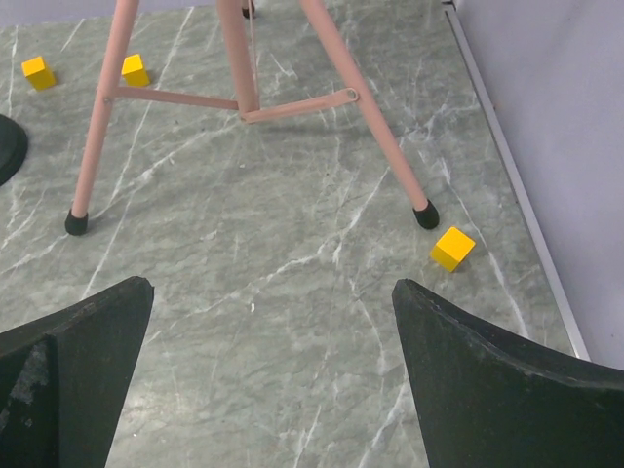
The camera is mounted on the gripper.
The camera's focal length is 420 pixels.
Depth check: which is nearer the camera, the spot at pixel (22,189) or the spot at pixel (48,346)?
The spot at pixel (48,346)

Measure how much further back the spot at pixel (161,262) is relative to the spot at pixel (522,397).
About 12.8 inches

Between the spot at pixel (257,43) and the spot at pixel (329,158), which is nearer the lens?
The spot at pixel (329,158)

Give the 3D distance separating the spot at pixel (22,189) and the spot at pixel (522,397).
About 19.8 inches

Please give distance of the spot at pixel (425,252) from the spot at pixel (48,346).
About 13.9 inches

